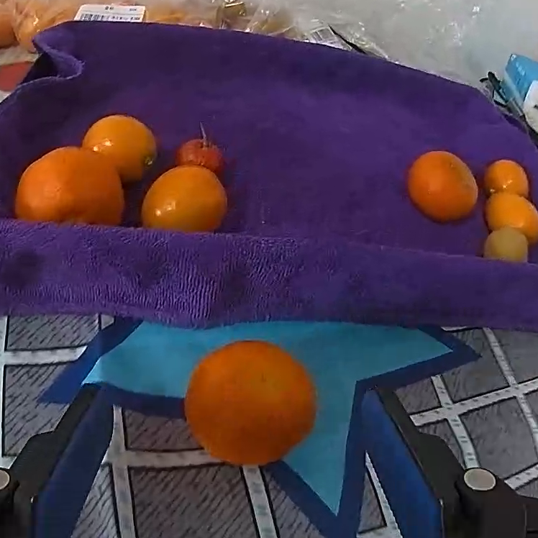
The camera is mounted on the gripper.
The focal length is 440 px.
To fit around the large orange near (251, 399), the fingers should spread 3.8 cm.
Of the pair the large orange near (251, 399) and the purple towel near (318, 133), the one farther out is the purple towel.
